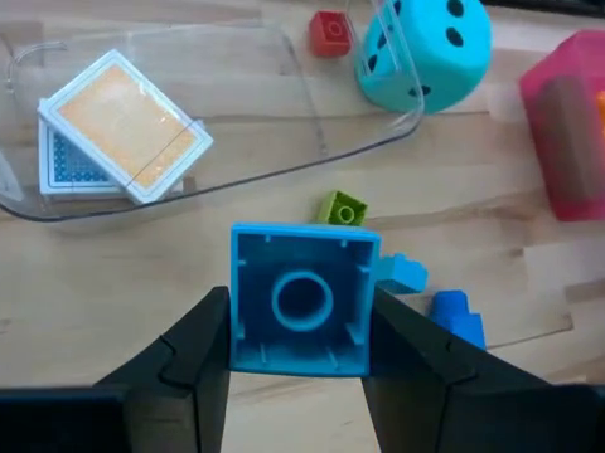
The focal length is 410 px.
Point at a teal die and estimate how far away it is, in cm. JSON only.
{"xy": [445, 24], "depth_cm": 31.4}
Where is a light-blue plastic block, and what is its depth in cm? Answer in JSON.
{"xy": [301, 264], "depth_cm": 9.7}
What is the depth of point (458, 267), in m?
0.374
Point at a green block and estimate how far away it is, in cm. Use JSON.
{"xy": [344, 209], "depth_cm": 32.4}
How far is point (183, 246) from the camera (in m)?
0.302
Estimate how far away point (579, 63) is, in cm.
38.0
